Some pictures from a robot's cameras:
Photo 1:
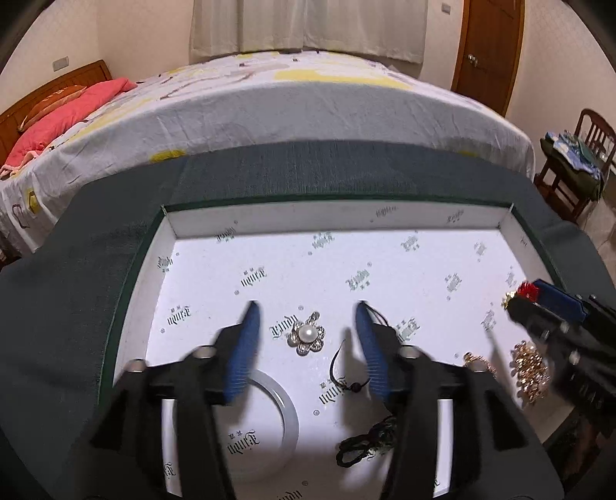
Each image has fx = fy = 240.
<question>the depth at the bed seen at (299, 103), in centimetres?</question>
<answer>32.0 centimetres</answer>
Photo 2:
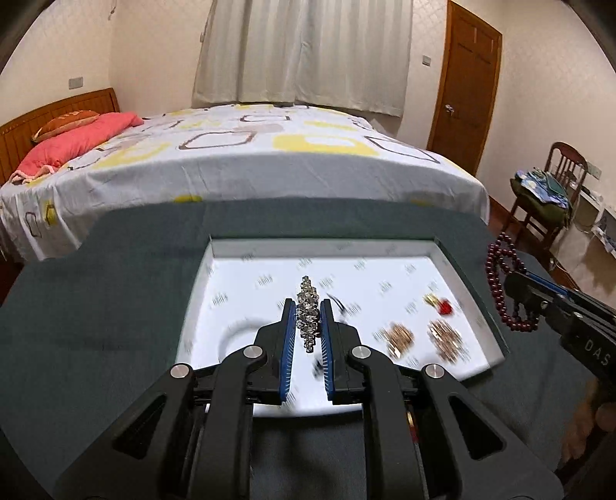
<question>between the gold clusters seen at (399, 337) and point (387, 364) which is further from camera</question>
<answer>the gold clusters seen at (399, 337)</answer>
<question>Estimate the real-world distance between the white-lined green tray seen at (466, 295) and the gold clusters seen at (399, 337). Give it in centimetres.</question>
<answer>11.9 centimetres</answer>
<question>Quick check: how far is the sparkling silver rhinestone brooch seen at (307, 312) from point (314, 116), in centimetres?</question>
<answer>123.7 centimetres</answer>
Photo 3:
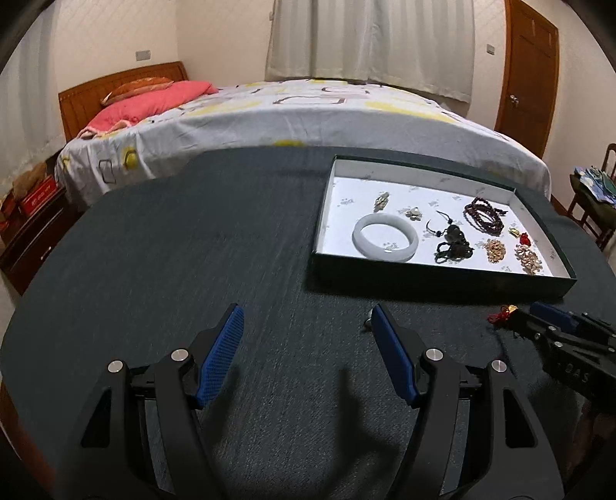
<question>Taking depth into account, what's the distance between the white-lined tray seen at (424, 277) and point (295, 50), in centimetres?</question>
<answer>194.7 centimetres</answer>
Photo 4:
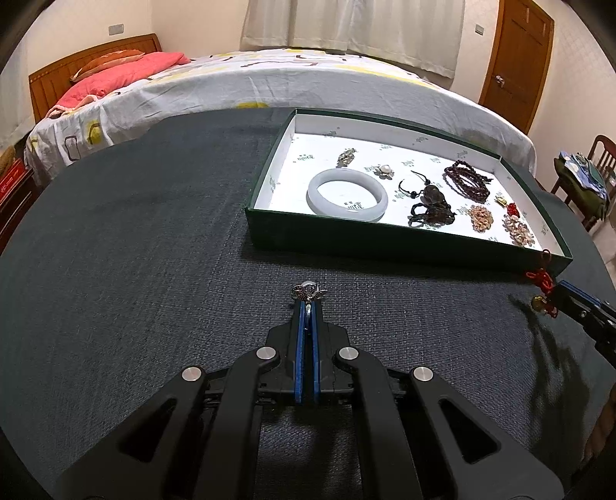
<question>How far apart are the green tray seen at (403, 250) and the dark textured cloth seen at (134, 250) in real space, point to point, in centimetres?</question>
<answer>19.9 centimetres</answer>
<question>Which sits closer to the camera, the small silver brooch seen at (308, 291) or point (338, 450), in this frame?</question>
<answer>point (338, 450)</answer>
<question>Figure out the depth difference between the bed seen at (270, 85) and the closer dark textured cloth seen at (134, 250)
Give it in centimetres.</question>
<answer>28.1 centimetres</answer>
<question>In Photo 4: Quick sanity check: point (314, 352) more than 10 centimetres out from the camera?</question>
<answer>no</answer>
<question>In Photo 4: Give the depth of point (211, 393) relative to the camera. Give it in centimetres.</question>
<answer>6.2 centimetres</answer>
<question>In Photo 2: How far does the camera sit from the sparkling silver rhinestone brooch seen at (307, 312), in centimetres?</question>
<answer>12.3 centimetres</answer>
